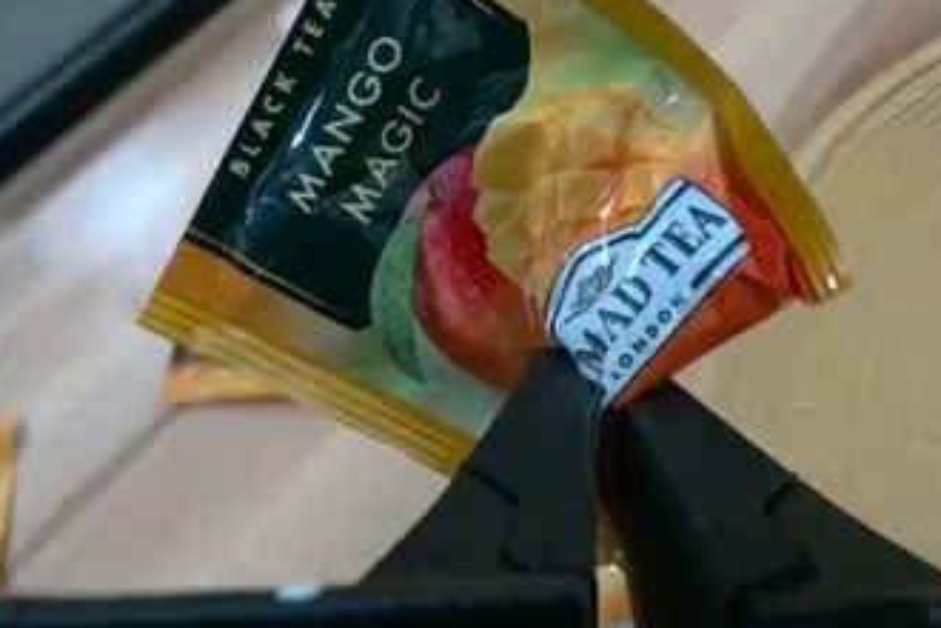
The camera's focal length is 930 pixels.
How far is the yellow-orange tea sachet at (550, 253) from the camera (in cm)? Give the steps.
Physical size ≈ 6.0 cm
Opposite edges: (257, 92), (717, 344)
Size in the image = sqrt((717 - 257)^2 + (344 - 92)^2) = 525 px
Distance from the camera = focal length * physical size / size in the image = 930 * 6.0 / 525 = 10.6 cm
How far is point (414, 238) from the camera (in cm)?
10.9
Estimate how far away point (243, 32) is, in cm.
38.2
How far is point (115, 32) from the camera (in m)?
0.371
